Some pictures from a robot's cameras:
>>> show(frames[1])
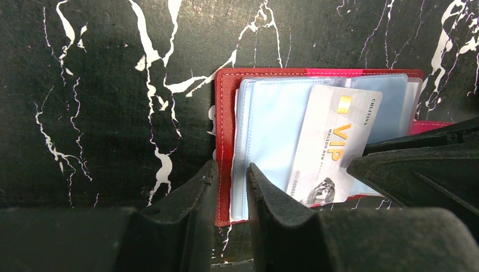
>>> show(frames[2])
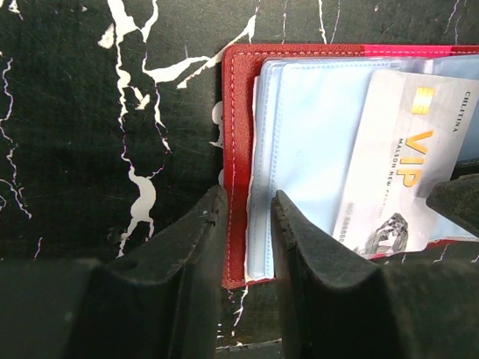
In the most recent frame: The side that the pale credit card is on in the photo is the right.
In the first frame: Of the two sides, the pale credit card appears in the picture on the right.
